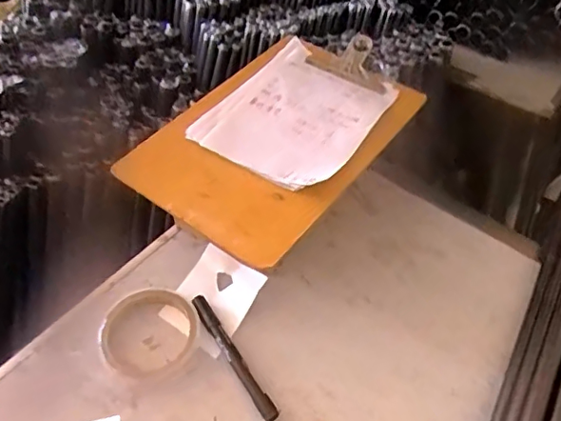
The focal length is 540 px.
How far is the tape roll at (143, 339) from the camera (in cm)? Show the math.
Opposite edges: (99, 334), (198, 334)
Actual size ≈ 9.5 cm
Size in pixels = 198 − 99 = 99 px
Distance = focal length × actual size / size in pixels = 540 × 9.5 / 99 = 51.8 cm
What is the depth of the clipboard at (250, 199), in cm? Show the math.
Opposite edges: (400, 84), (235, 257)
Actual size ≈ 24.4 cm
Size in pixels = √((400 − 235)² + (257 − 84)²) = 239 px
Distance = focal length × actual size / size in pixels = 540 × 24.4 / 239 = 55.1 cm
